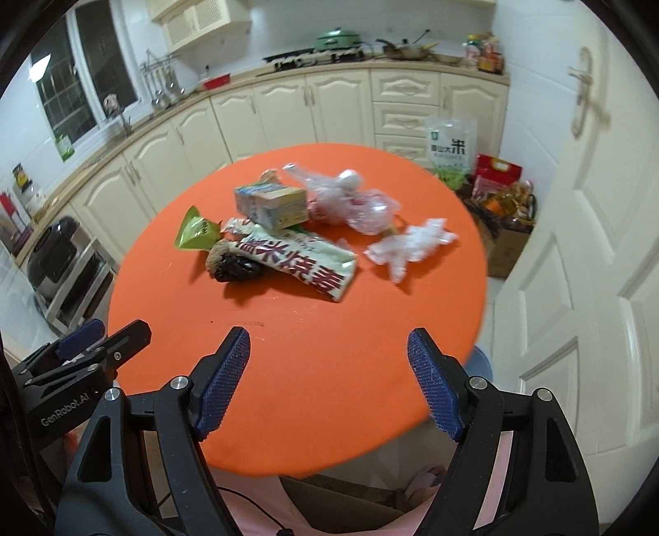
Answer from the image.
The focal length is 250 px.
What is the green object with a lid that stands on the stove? A cooking pot
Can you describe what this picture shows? A black two-jawed gripper with blue pads reaches toward a round orange table holding packages and crumpled plastic, in a kitchen with cream cabinets.
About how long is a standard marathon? A standard marathon is about 42.2 kilometres long.
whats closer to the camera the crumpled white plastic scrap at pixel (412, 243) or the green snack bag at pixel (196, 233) The crumpled white plastic scrap.
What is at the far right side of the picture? It is a white paneled door with a metal handle.
